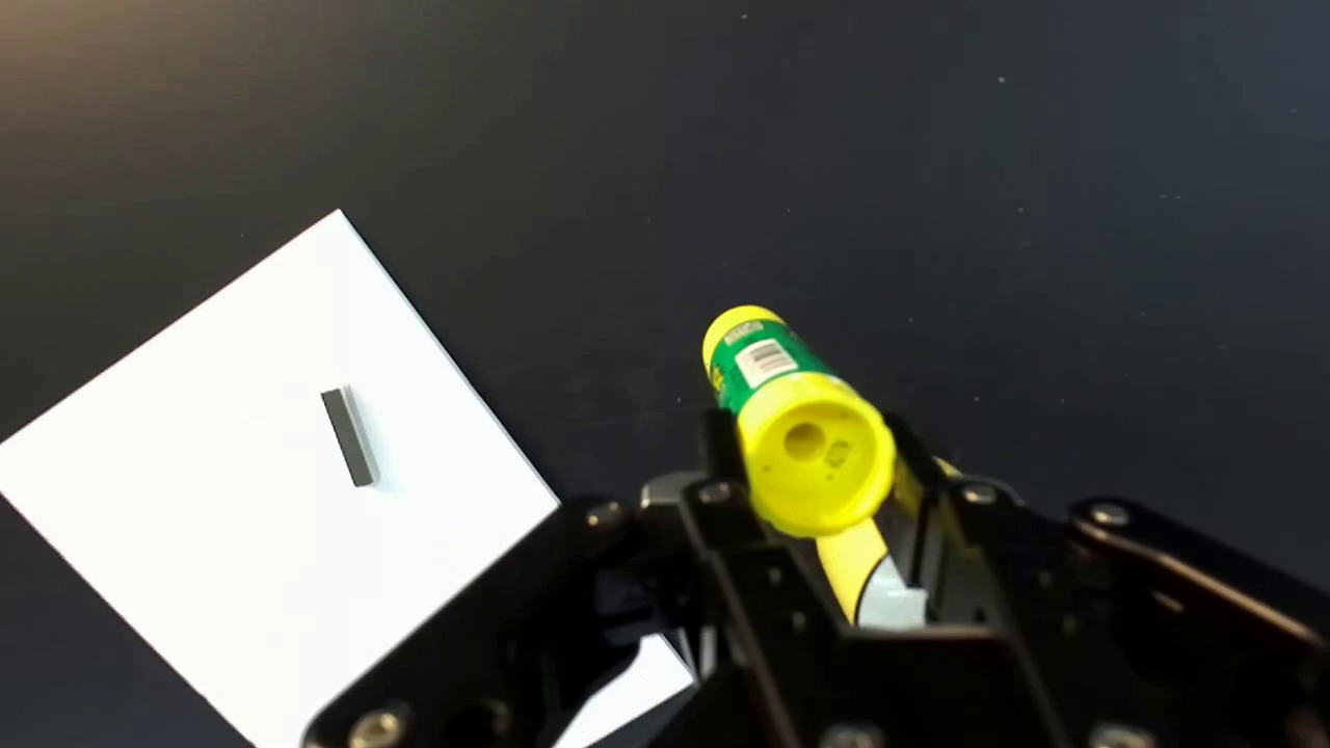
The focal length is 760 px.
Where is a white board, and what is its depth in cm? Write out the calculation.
Location: (261, 519)
Endpoints: (121, 615), (454, 365)
Apparent span = sqrt((454 - 121)^2 + (615 - 365)^2) = 416 px
Actual span ≈ 21.7 cm
Distance from the camera = focal length * actual span / apparent span = 760 * 21.7 / 416 = 39.6 cm
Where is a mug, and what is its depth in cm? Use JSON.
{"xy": [849, 553], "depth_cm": 34.1}
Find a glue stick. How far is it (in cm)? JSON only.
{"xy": [770, 357], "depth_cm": 18.2}
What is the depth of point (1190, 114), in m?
0.359
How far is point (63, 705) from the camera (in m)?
0.401
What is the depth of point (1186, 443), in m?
0.405
